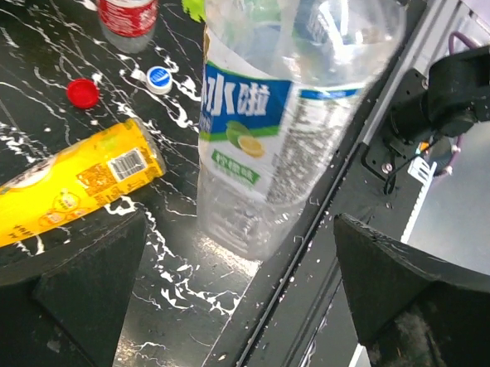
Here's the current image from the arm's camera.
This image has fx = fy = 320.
fingertip plane to the orange-yellow juice bottle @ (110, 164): 12.3 centimeters
gripper lateral delta to the orange-yellow juice bottle: left: 12.2 centimeters
